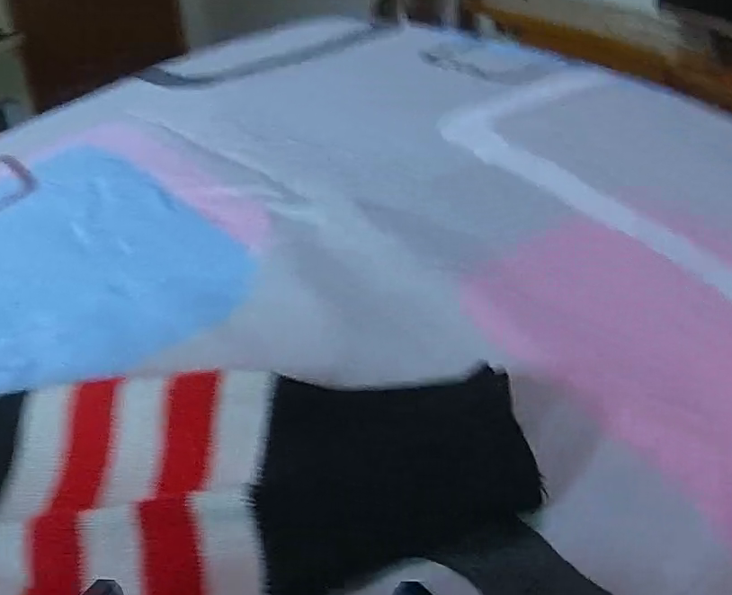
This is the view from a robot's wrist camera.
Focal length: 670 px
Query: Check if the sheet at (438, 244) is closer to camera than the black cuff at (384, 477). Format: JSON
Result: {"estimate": false}
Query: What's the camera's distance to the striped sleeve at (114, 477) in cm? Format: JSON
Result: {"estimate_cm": 18.7}
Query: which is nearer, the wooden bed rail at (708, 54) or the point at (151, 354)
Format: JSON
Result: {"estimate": "point at (151, 354)"}
